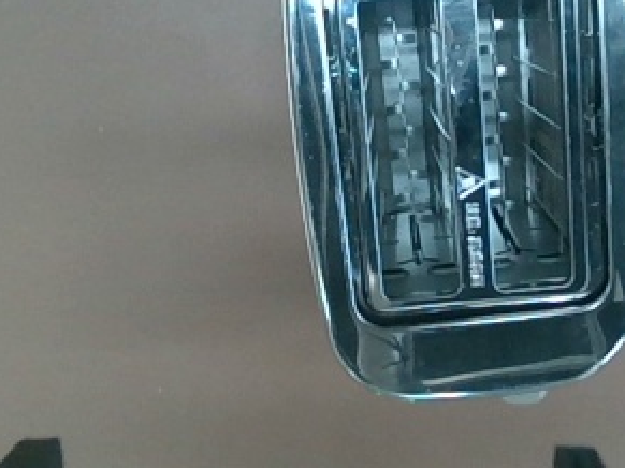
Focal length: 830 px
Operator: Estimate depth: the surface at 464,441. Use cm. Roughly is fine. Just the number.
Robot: 61
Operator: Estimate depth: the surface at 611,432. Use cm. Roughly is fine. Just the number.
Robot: 60
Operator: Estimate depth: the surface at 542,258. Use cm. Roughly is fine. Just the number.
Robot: 40
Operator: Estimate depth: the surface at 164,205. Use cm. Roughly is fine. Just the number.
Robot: 57
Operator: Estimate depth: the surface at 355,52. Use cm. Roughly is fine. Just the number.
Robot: 37
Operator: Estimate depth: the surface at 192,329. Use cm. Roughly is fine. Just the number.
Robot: 60
